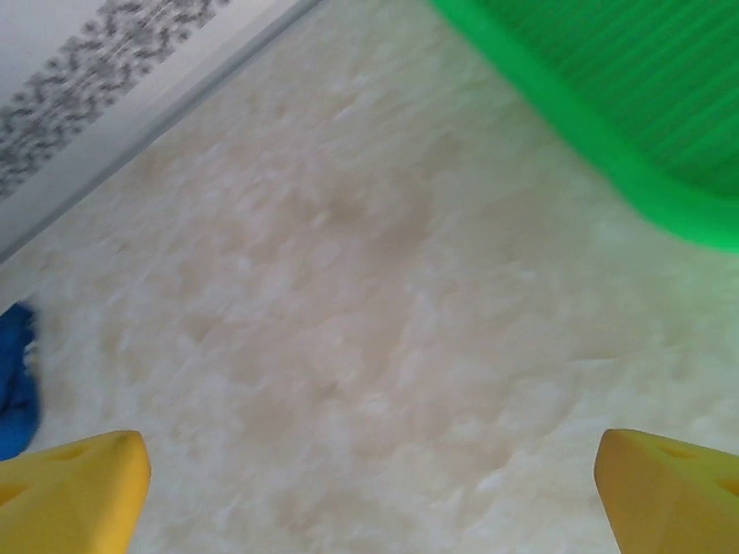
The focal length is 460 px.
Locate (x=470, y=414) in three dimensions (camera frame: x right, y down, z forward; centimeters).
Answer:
(5.7, 7.6, 25.9)

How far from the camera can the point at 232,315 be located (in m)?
0.373

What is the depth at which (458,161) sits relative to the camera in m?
0.308

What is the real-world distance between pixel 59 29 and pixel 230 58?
0.513ft

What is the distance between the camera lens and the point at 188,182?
454mm

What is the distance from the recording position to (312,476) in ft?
0.974

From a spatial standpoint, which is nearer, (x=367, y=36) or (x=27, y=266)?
(x=367, y=36)

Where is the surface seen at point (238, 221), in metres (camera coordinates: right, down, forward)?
(-0.116, -0.054, 0.401)

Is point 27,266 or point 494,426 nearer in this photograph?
point 494,426

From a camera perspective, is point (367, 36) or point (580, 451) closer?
point (580, 451)

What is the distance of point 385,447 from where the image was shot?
0.913 feet

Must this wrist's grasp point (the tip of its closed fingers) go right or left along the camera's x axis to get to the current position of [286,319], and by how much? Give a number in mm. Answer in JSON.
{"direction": "left", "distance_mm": 63}

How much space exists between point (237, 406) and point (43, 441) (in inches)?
10.47

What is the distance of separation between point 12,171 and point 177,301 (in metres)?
0.334

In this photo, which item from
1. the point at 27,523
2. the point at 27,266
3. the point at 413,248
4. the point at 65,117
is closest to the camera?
the point at 27,523

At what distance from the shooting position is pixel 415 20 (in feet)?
1.191

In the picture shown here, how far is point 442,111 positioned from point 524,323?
0.543ft

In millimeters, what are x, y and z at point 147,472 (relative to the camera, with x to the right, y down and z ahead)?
(-47, 40, 95)

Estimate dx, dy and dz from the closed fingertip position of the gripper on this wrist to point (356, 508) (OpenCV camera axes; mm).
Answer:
(-9, 103, 183)

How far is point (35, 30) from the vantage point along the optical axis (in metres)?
0.425

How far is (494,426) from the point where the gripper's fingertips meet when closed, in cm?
17.7

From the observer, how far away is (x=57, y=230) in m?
0.566

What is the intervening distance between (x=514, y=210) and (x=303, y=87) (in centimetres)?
23.8

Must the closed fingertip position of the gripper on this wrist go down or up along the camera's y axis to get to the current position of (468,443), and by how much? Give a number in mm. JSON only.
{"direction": "down", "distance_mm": 56}

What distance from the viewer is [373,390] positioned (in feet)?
0.960

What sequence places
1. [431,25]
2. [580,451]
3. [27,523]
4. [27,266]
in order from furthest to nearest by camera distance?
[27,266], [431,25], [580,451], [27,523]

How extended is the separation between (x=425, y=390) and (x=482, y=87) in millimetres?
210
